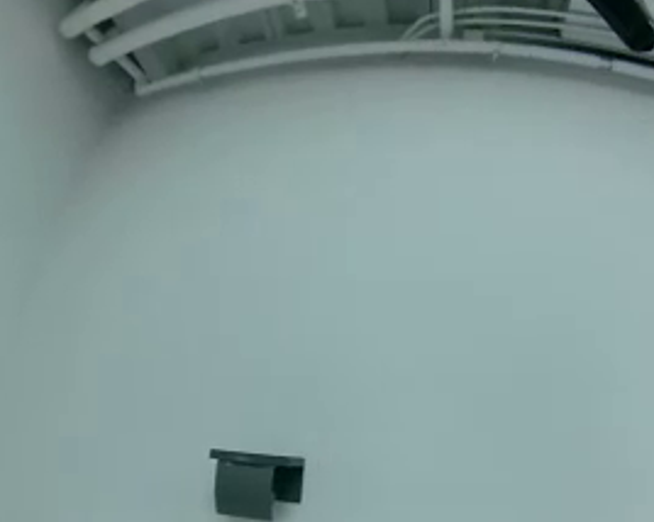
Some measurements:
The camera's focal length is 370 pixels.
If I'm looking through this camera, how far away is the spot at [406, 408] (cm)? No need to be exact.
81 cm
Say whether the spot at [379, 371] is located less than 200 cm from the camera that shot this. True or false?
true
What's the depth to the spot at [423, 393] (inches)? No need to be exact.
32 in
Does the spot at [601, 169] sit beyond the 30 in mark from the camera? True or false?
true
